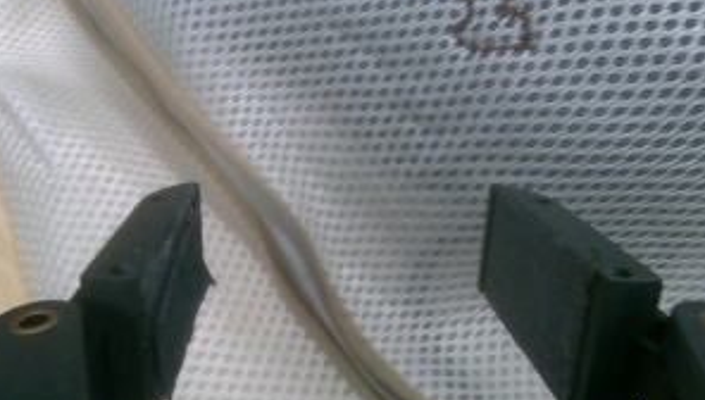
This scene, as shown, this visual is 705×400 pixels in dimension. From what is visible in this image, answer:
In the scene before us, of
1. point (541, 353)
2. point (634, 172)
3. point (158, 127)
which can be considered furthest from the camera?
point (158, 127)

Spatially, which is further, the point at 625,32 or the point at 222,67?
the point at 222,67

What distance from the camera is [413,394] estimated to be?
0.147 metres

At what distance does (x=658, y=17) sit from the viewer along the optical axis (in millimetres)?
127

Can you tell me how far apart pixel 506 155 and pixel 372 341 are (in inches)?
2.55

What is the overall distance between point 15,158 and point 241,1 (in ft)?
0.339

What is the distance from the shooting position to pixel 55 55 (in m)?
0.195

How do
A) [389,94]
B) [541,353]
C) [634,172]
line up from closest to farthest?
1. [541,353]
2. [634,172]
3. [389,94]

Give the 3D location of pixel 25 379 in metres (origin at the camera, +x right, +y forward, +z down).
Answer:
(-0.035, 0.052, 0.019)

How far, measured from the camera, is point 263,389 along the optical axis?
0.150 metres

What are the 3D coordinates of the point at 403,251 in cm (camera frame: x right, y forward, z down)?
(1.4, 14.8, 1.4)

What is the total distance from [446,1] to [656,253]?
81 millimetres

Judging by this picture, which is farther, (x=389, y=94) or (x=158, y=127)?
(x=158, y=127)

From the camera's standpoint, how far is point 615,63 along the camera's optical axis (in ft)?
0.432

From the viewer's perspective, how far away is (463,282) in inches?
5.65

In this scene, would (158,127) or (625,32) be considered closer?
(625,32)

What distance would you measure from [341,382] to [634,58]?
11.4cm

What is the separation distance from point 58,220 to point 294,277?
0.085m

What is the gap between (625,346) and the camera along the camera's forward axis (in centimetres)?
7.4

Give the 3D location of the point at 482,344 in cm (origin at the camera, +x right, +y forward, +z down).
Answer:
(3.3, 13.9, 3.7)

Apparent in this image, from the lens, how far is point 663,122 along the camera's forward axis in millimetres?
133

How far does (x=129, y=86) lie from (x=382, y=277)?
0.393ft

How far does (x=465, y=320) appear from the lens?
0.468ft
